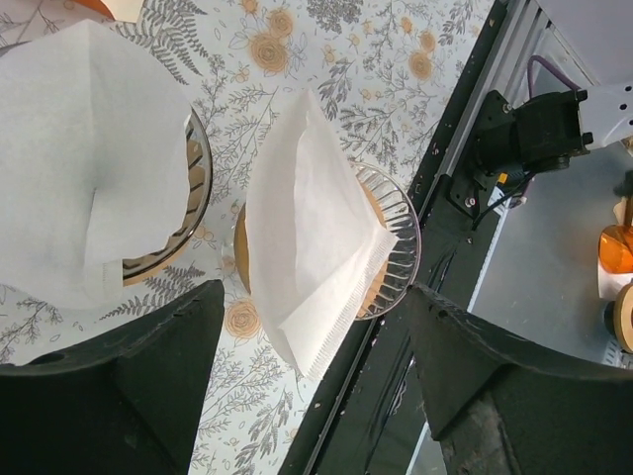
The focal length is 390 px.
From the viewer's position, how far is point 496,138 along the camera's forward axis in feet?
1.69

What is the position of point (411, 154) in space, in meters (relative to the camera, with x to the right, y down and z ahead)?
(0.124, -0.114, 0.510)

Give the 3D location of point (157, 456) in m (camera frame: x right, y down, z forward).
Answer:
(-0.038, 0.051, 0.090)

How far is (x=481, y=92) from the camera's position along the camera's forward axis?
1.868ft

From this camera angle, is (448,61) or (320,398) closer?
(320,398)

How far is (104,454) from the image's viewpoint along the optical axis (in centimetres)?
7.0

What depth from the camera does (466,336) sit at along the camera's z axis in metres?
0.09

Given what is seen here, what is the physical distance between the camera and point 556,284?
62.6cm

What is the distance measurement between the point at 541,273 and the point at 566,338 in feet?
0.40

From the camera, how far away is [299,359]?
19.1 centimetres

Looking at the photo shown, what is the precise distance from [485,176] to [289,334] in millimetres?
464

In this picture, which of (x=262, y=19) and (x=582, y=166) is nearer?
(x=262, y=19)

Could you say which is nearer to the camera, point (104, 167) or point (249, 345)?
point (104, 167)

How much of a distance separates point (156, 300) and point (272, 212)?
23.2 cm

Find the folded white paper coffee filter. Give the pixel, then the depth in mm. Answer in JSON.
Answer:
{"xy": [312, 223], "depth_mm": 184}

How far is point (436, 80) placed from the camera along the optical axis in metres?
0.54

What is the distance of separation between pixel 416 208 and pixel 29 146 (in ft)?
1.42

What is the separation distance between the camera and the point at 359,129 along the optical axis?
1.558 ft
